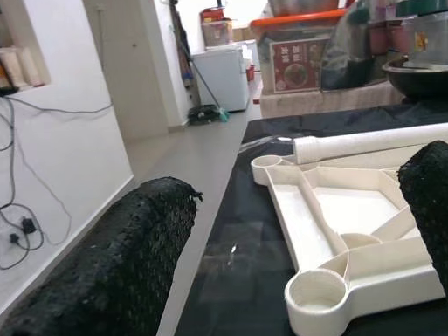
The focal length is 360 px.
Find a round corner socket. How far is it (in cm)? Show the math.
Pixel: (315, 294)
Edge pixels: (288, 312), (348, 301)
Size in the image = sqrt((348 - 288)**2 + (312 - 301)**2) = 61 px
True size ~ 4.8 cm
Depth = focal length * true size / size in the image = 360 * 4.8 / 61 = 28.3 cm
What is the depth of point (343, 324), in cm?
28.5
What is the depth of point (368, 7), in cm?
127.6
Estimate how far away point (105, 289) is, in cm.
5.9
